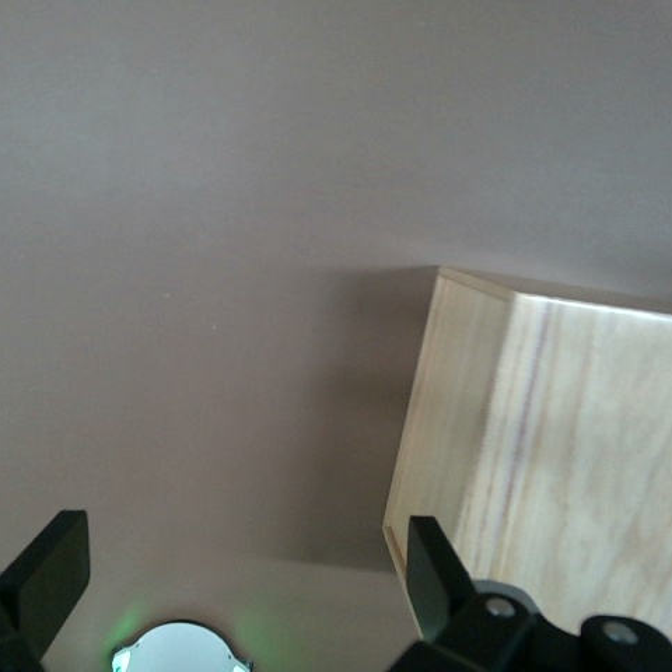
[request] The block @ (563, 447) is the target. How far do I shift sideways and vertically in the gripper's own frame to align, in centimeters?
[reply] 24.6 cm right, 5.2 cm down
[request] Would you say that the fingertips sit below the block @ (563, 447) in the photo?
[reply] yes
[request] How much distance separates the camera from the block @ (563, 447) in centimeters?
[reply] 45.5 cm
